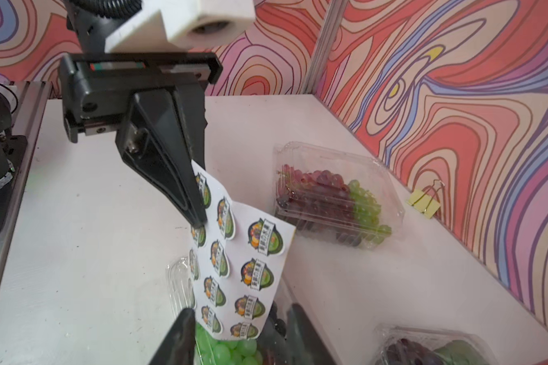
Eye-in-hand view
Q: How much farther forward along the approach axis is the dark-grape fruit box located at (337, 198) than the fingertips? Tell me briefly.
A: The dark-grape fruit box located at (337, 198) is 0.313m ahead.
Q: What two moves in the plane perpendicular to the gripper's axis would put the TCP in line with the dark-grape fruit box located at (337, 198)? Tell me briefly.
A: Go 0.148m right and 0.159m down.
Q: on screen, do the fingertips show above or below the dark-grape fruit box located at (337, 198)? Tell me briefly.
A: In the camera image, the fingertips are below the dark-grape fruit box located at (337, 198).
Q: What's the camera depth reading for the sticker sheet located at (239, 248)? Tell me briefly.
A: The sticker sheet sits about 0.156m away.
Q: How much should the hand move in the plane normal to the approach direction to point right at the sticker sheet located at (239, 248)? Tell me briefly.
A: Move 0.004m left and 0.022m down.
